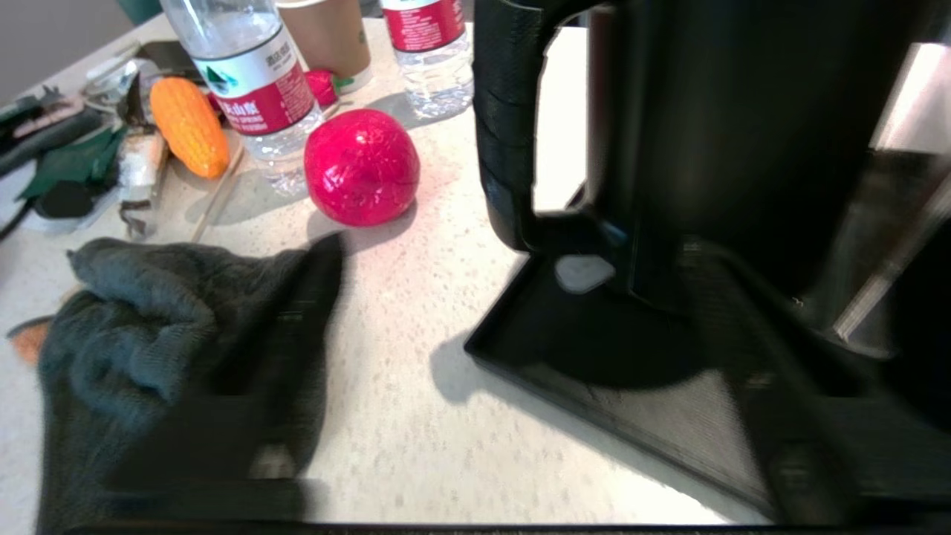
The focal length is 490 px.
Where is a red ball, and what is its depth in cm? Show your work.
Location: (361, 165)
Edges: (346, 111), (377, 225)
Size in pixels = √((377 - 346)² + (225 - 111)²) = 118 px
True size ≈ 7.9 cm
Depth = focal length · true size / size in pixels = 490 · 7.9 / 118 = 32.8 cm
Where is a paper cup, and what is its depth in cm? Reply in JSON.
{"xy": [327, 38], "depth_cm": 46.9}
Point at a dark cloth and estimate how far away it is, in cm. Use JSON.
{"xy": [149, 335], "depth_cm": 29.6}
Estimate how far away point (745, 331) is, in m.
0.10
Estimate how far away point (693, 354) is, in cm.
26.6
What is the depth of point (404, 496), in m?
0.25
